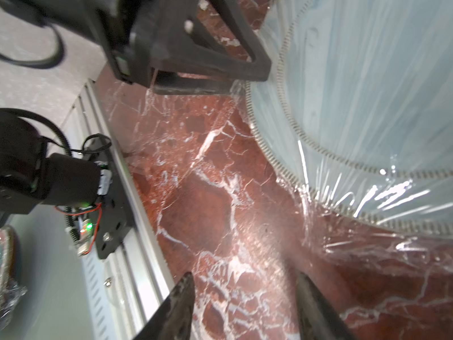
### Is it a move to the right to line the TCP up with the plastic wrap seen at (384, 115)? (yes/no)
yes

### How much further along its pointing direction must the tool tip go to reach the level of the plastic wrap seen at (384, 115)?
6.1 centimetres or so.

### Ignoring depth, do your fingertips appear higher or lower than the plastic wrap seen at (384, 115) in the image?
The fingertips are lower in the image.

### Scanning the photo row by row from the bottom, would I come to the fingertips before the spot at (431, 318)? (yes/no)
No.

